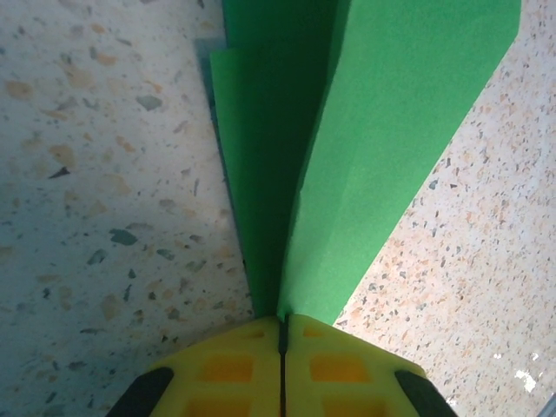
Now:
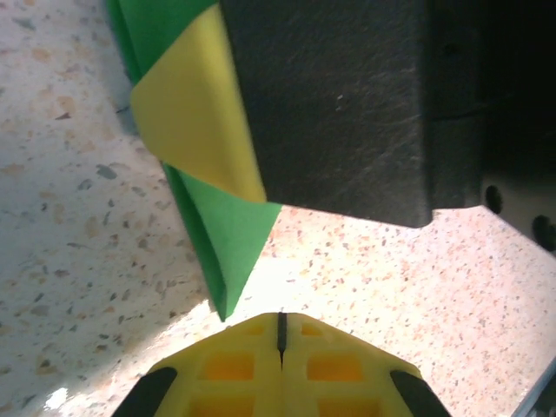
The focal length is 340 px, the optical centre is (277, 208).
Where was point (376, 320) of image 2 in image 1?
[427, 345]
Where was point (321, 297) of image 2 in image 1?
[372, 333]
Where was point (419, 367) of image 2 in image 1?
[463, 380]
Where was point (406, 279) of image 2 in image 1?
[461, 297]
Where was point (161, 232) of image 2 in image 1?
[194, 297]
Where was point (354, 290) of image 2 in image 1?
[408, 319]
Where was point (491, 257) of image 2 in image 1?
[549, 259]
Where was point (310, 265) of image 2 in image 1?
[364, 302]
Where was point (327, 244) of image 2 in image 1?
[384, 276]
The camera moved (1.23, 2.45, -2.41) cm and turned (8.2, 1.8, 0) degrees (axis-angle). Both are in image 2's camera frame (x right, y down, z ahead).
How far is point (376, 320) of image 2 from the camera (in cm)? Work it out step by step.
In image 1: (427, 345)
Lens distortion: small
Corrected for the turn = (427, 345) rotated by (-8.2, -1.8, 0) degrees = (425, 403)
Disparity in y = 403 - 320 = 83 px
Pixels from centre = 403 - 208 = 195 px
Depth = (focal length × move down - pixels from centre × move ahead) / disparity = (340 × 2.45 - 195 × (-2.41)) / 83 = (833 - (-469.95)) / 83 = 1302.95 / 83 = 15.7 cm
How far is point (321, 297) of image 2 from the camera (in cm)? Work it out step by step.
In image 1: (372, 333)
Lens distortion: small
Corrected for the turn = (372, 333) rotated by (-8.2, -1.8, 0) degrees = (366, 390)
Disparity in y = 390 - 297 = 93 px
Pixels from centre = 390 - 208 = 182 px
Depth = (focal length × move down - pixels from centre × move ahead) / disparity = (340 × 2.45 - 182 × (-2.41)) / 93 = (833 - (-438.62)) / 93 = 1271.62 / 93 = 13.7 cm
